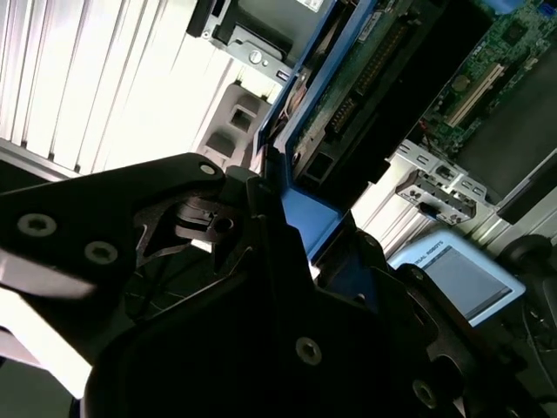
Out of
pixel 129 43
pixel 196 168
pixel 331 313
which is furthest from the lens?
pixel 129 43

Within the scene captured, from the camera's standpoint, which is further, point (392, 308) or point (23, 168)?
point (23, 168)

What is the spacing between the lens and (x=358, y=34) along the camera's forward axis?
138 mm

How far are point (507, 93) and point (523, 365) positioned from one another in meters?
2.145

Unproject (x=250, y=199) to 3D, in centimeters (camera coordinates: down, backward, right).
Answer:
(-0.2, -10.9, -0.9)

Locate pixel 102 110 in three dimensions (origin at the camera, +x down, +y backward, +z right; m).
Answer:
(-0.135, -0.476, -0.244)

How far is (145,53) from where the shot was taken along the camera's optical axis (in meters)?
0.437

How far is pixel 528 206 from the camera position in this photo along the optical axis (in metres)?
0.337

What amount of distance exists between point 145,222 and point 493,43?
0.470 meters

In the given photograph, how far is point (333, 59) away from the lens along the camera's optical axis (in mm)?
145

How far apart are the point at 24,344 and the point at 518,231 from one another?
65.7cm

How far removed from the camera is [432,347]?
4.21 inches

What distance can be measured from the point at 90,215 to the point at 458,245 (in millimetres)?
565

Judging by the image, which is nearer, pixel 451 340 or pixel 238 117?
pixel 451 340

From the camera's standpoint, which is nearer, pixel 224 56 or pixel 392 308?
pixel 392 308

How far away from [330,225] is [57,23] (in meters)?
0.472

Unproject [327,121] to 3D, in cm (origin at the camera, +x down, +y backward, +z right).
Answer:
(-3.2, -13.0, 1.9)

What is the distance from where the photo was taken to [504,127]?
407 millimetres

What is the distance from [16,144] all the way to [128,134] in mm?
172

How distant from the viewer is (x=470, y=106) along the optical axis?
16.97 inches

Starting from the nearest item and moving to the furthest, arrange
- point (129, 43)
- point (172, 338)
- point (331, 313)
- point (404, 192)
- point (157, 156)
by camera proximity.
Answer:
point (172, 338) → point (331, 313) → point (404, 192) → point (129, 43) → point (157, 156)

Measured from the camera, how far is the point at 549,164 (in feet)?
1.040

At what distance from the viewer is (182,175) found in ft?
0.325
